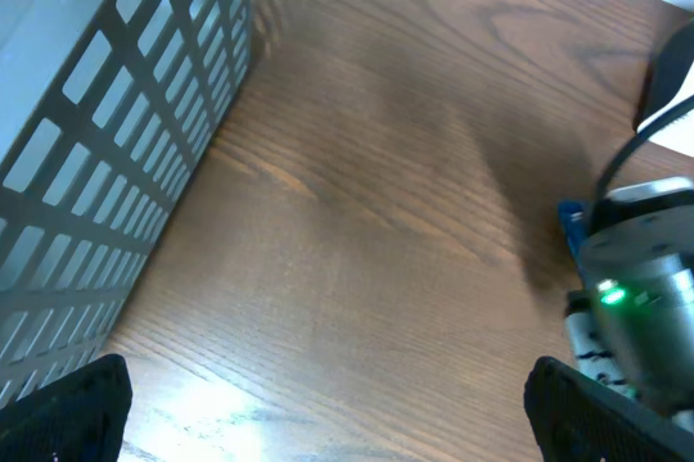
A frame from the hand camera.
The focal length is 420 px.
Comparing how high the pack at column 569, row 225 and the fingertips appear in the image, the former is higher.
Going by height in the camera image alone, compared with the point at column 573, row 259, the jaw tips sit lower.
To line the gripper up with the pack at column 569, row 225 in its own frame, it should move 22 cm to the right and 9 cm down.
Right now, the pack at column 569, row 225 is 36 cm from the gripper tips.
